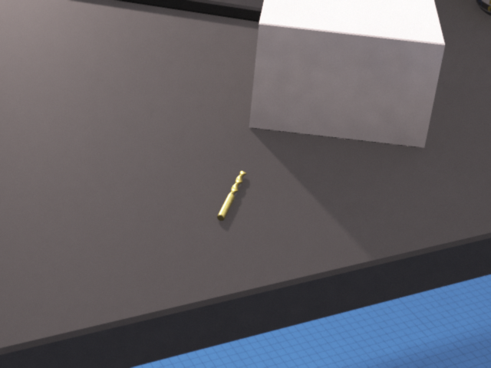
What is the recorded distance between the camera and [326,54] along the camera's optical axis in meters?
0.583

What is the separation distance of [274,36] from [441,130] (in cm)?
13.4

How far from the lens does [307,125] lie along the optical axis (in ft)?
1.993

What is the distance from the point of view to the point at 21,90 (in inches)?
24.86

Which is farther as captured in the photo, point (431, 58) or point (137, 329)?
point (431, 58)

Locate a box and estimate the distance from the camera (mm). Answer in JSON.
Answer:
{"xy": [347, 69], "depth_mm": 586}

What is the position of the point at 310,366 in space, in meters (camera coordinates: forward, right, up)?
(1.856, 0.125, -0.352)

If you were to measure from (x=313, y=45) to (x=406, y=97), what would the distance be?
0.066m

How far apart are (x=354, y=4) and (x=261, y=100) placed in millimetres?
89

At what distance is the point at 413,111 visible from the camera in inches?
23.48

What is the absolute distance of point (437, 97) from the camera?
0.678 m

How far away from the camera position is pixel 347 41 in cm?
57.8

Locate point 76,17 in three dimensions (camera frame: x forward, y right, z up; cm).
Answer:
(75.3, -13.2, 13.0)

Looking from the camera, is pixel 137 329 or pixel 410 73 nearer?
pixel 137 329

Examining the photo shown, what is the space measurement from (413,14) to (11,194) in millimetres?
275

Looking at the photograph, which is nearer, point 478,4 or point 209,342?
point 209,342

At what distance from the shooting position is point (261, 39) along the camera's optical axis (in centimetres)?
58.2

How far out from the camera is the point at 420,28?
1.941ft
